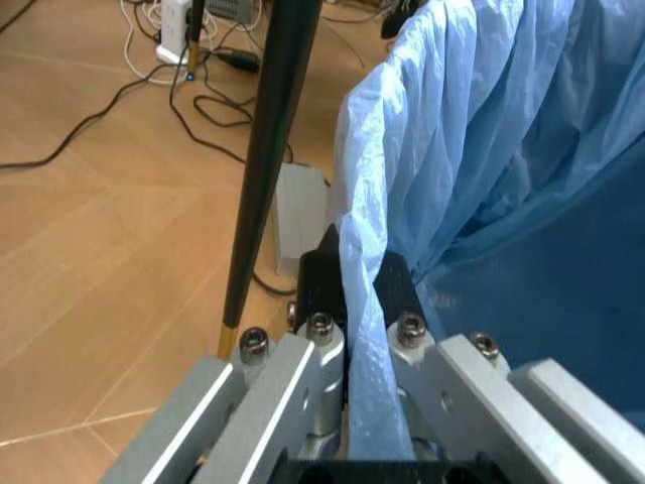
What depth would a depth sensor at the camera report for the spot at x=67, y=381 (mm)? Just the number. 477
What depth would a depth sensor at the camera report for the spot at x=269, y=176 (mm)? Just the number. 377
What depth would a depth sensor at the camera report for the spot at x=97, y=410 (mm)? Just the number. 469
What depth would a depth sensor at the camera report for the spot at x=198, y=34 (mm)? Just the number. 937
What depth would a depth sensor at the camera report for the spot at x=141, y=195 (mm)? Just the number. 706
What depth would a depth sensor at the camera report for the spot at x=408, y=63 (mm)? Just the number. 127
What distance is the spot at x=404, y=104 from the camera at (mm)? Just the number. 126
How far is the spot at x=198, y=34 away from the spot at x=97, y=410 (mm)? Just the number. 790
